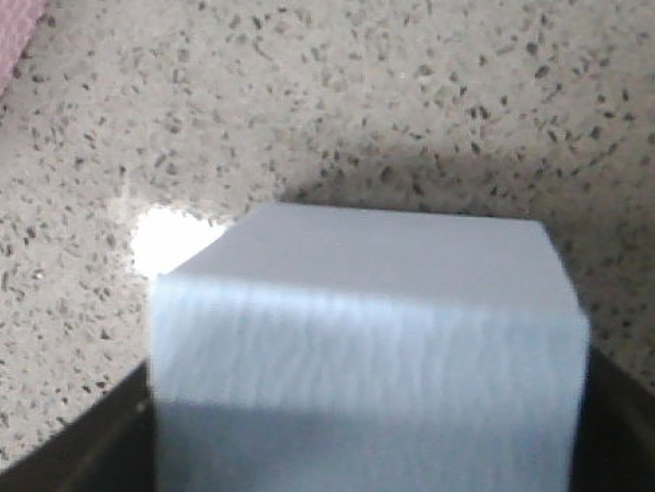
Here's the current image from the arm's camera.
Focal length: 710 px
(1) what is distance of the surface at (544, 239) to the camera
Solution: 5.3 in
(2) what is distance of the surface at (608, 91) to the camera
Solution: 5.6 in
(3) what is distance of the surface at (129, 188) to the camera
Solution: 6.5 in
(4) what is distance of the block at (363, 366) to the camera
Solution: 3.9 in
